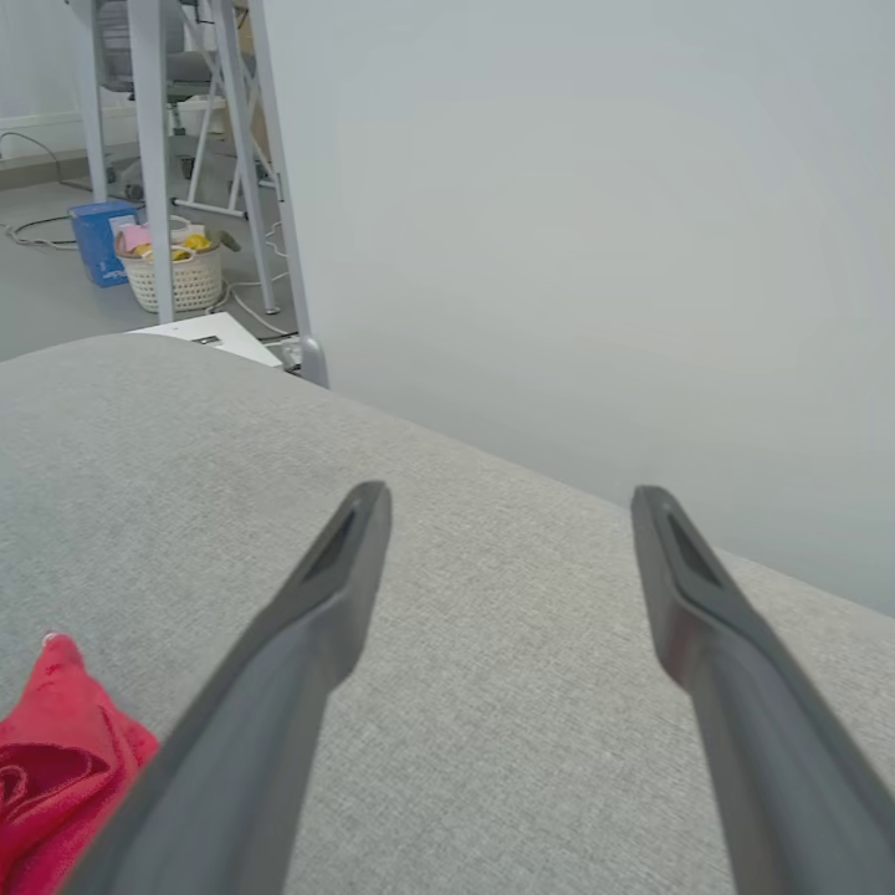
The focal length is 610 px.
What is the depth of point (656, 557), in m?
0.091
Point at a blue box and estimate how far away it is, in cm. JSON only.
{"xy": [103, 219], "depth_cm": 165.0}
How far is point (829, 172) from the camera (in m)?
0.403
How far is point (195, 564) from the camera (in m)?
0.326
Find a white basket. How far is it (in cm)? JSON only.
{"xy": [198, 275], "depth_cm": 149.9}
